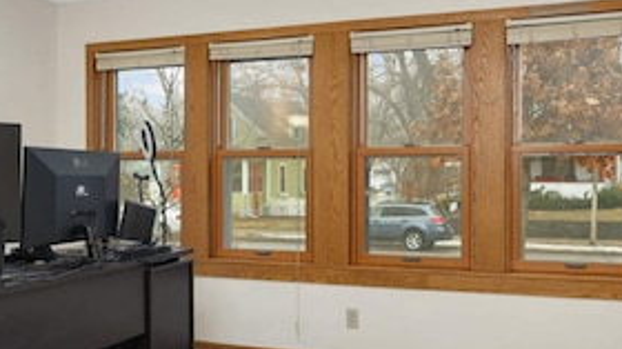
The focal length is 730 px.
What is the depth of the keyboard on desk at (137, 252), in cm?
385.0
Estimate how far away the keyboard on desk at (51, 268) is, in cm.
323.2
